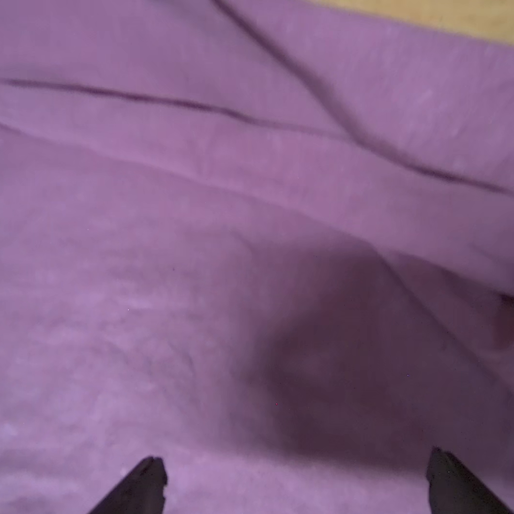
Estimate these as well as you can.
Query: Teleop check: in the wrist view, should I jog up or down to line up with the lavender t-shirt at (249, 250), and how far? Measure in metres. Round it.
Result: up by 0.04
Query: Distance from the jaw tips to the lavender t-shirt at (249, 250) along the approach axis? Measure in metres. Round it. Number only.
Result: 0.07
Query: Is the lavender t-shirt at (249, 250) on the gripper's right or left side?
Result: left
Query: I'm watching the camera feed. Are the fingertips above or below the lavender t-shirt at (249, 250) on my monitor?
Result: below
